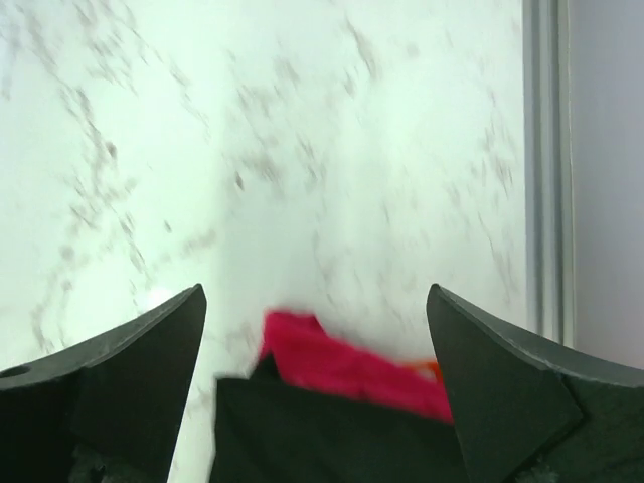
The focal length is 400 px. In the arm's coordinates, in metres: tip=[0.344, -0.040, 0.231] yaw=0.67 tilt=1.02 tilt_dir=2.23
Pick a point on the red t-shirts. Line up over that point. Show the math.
Red t-shirts: pixel (332, 367)
Spot straight below the gripper: (314, 300)
Gap right in the picture ≈ 0.013 m
Gap up in the picture ≈ -0.053 m
Picture right, in the arm's axes = (cos(yaw), sin(yaw)) = (cos(0.67), sin(0.67)) = (0.784, 0.621)
Picture up, in the arm's axes = (-sin(yaw), cos(yaw)) = (-0.621, 0.784)
Move = gap right × picture right + gap up × picture up = 0.013 × (0.784, 0.621) + (-0.053) × (-0.621, 0.784) = (0.043, -0.033) m
Target = tip + move = (0.344, -0.040) + (0.043, -0.033) = (0.387, -0.073) m
Length of the move = √(0.043² + (-0.033)²) = 0.054 m
Lined up before moving (within 0.02 m)? 0.054 ≥ 0.02, so no
